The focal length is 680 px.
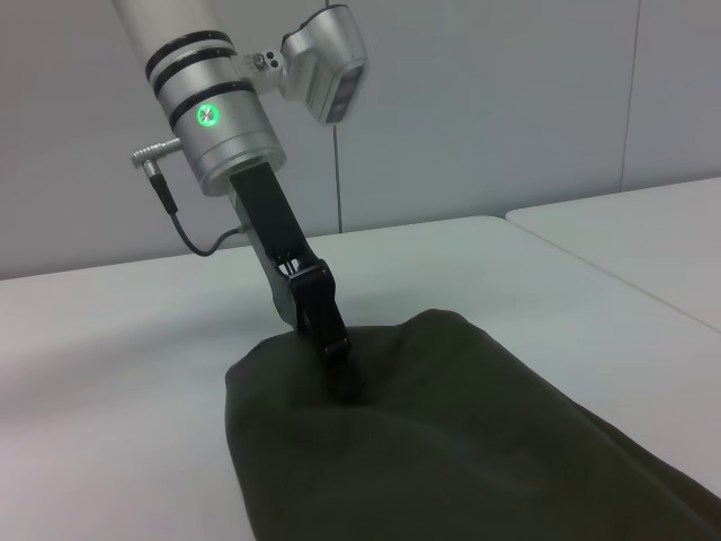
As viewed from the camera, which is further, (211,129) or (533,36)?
(533,36)

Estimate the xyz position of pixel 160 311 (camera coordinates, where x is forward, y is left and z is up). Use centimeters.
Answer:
(61.6, 18.6, -3.5)

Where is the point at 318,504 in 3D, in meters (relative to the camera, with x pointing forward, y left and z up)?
(0.351, 0.025, -0.119)

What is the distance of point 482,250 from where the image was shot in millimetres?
724

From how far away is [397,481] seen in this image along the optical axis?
1.178 feet

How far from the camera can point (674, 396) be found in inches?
17.78

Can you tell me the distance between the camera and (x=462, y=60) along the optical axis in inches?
30.71

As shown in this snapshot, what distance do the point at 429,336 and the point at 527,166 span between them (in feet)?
1.335

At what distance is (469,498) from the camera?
1.131ft

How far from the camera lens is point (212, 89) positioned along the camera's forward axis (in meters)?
0.393

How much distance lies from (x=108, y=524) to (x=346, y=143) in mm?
511

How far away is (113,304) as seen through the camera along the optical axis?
25.03 inches

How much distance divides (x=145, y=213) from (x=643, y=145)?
0.626 m

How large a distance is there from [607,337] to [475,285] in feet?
0.462

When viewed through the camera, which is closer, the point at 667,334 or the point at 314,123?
the point at 667,334

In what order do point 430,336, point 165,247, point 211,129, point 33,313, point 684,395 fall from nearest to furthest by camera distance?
point 211,129 < point 684,395 < point 430,336 < point 33,313 < point 165,247

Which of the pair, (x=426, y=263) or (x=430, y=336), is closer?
(x=430, y=336)

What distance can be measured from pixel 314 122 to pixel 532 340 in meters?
0.365

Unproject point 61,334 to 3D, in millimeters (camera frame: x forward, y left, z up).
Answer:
(581, 258, -52)

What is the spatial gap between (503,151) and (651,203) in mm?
195

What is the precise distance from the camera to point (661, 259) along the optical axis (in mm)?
674

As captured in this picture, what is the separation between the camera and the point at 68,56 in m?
0.656

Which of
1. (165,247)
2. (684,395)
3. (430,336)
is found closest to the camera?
(684,395)
